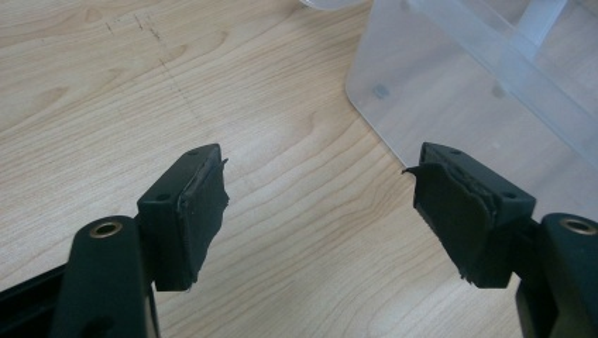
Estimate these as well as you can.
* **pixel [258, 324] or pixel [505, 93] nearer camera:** pixel [505, 93]
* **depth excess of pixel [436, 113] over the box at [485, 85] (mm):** 32
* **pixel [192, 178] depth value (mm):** 81
